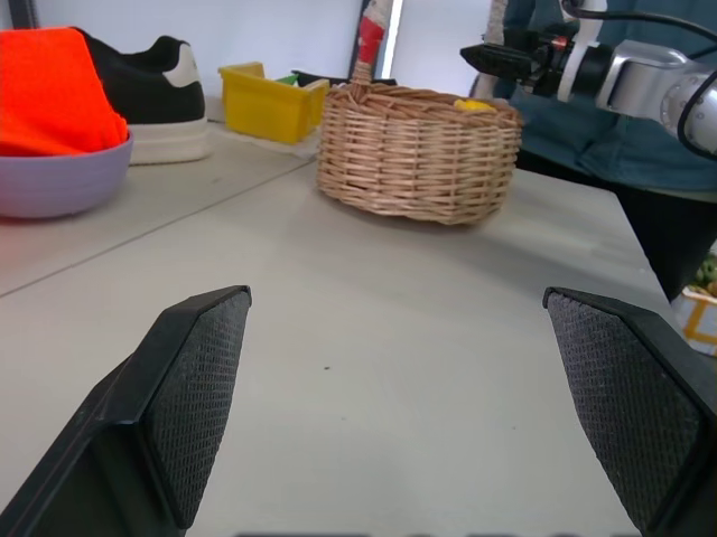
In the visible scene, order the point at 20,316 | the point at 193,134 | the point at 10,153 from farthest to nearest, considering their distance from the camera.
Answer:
the point at 193,134 → the point at 10,153 → the point at 20,316

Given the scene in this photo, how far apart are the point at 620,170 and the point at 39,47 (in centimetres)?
79.3

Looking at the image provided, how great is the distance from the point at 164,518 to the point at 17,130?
0.31 m

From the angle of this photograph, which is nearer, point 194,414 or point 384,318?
point 194,414

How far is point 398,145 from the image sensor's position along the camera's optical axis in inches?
14.57

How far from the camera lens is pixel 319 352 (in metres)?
0.23

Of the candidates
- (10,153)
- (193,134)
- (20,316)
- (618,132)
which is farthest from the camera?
(618,132)

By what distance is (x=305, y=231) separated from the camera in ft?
1.21

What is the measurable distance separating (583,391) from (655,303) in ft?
1.11

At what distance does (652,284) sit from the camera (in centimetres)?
39.5

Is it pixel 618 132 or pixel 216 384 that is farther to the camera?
pixel 618 132

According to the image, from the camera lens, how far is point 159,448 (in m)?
0.06

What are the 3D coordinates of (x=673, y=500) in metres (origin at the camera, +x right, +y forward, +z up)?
(0.044, 0.061, -0.032)

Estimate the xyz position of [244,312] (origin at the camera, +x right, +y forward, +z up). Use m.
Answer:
(-0.025, 0.099, -0.010)

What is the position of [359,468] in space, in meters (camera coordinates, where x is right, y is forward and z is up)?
(0.000, 0.175, -0.079)

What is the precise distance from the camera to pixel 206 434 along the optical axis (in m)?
0.08

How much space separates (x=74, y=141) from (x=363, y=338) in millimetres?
244

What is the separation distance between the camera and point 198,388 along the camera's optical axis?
74 mm

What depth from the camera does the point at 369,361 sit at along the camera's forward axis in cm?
23.5

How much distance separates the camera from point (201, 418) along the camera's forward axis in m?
0.07

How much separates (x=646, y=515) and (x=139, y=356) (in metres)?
0.08

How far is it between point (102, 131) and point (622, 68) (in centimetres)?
43.6

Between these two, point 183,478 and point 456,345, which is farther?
point 456,345
